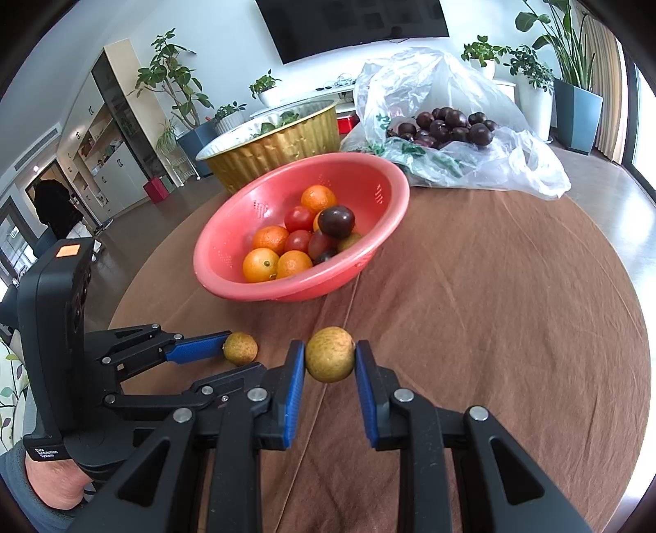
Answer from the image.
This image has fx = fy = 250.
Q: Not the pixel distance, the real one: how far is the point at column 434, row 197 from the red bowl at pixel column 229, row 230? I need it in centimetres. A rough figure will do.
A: 22
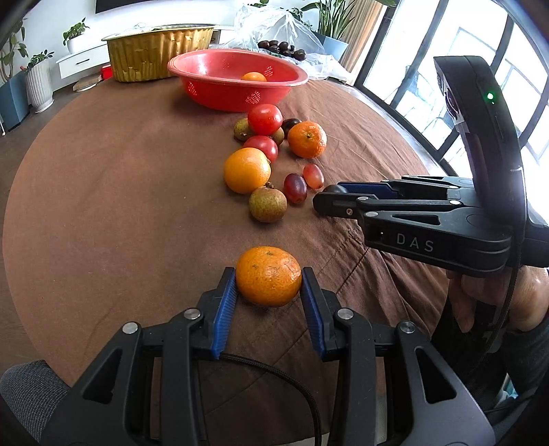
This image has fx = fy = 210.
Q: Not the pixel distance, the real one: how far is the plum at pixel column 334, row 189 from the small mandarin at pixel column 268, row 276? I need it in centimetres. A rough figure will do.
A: 9
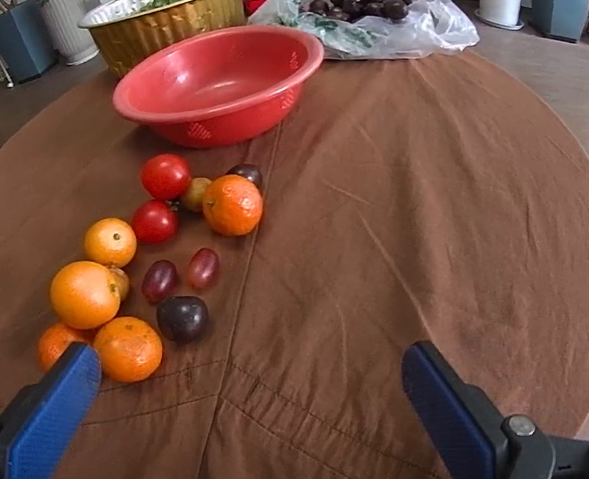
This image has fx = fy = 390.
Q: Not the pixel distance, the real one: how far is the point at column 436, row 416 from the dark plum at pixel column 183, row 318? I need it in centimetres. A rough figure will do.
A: 14
